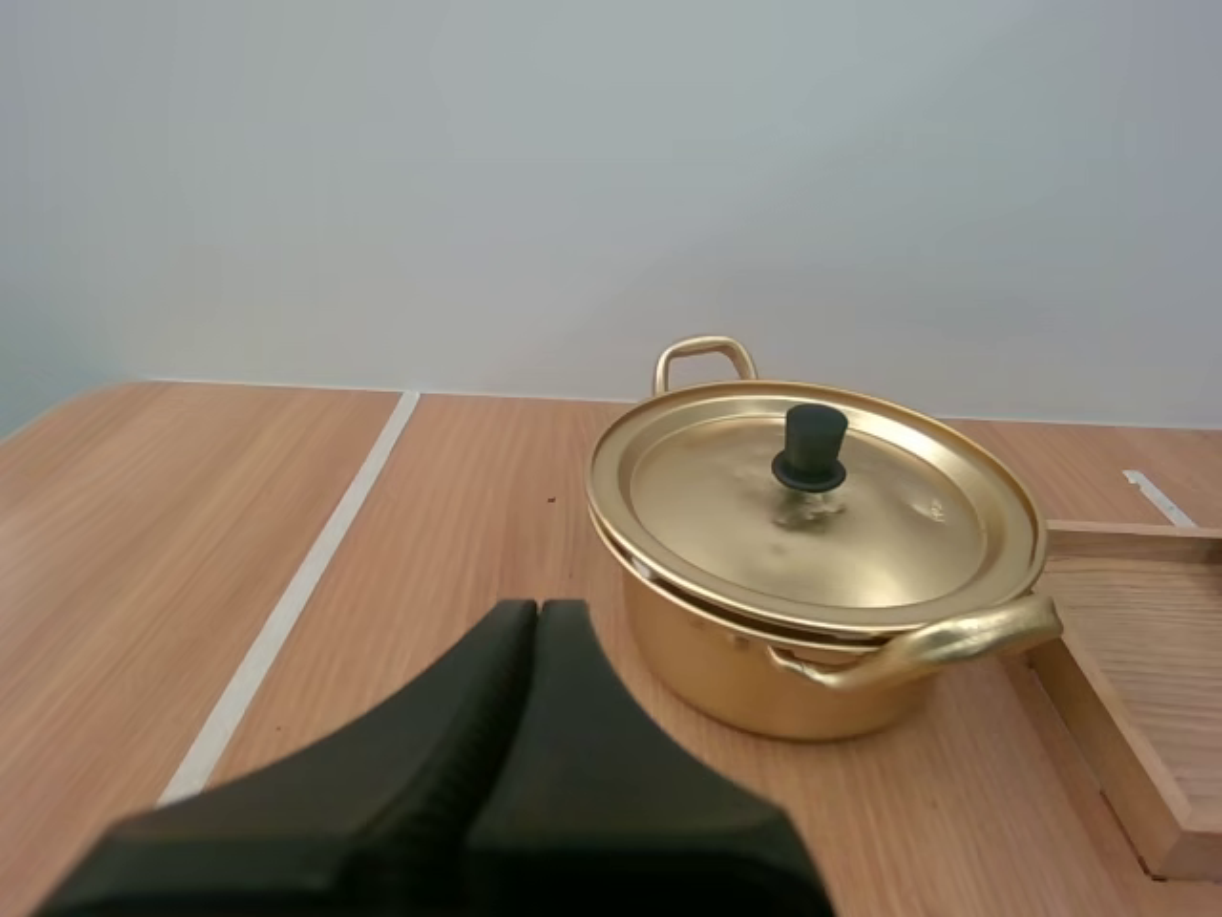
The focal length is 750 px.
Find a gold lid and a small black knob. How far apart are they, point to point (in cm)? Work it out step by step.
Gold lid: pixel (927, 535), depth ≈ 26.2 cm
Small black knob: pixel (808, 467), depth ≈ 27.4 cm
Offset in the image plane ≈ 4.6 cm
Depth offset = 27.4 - 26.2 = 1.2 cm
Total distance = √(offset in the image plane² + depth offset²) = √(4.6² + 1.2²) = 4.8 cm
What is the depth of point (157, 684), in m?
0.28
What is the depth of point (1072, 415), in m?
0.49
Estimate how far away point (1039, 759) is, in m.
0.27
